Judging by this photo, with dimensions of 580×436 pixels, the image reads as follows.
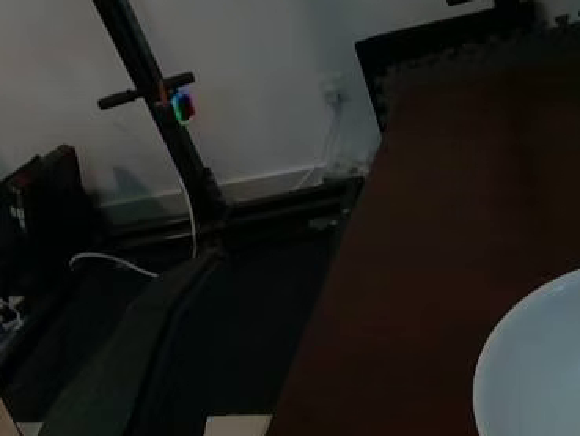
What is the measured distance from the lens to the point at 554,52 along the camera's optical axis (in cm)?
120.2

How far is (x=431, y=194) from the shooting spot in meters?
0.463

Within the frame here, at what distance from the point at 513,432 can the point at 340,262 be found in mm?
200

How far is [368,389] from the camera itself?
12.99 inches

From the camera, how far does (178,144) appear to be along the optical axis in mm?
1536

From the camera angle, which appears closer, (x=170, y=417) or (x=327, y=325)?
(x=170, y=417)

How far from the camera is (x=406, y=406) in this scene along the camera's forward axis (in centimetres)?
31.2

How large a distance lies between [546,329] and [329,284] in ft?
0.528

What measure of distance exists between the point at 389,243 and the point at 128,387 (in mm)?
364

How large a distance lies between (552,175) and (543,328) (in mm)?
191

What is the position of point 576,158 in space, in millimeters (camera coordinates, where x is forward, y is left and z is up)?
(441, -204, 43)

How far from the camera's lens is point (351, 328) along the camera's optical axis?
372mm

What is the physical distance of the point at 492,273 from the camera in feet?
1.215

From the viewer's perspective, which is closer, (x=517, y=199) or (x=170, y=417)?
(x=170, y=417)

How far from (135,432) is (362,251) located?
1.197 ft

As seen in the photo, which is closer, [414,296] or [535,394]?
[535,394]

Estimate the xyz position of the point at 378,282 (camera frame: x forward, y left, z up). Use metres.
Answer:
(0.398, -0.055, -0.040)

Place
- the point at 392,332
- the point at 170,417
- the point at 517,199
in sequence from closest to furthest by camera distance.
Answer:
the point at 170,417 < the point at 392,332 < the point at 517,199

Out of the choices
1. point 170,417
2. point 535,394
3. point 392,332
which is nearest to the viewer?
point 170,417

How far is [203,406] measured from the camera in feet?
0.313

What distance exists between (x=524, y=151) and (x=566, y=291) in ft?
0.711

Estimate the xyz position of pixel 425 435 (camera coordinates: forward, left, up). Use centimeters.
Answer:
(29.4, -6.2, -9.9)

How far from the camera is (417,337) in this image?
348 millimetres
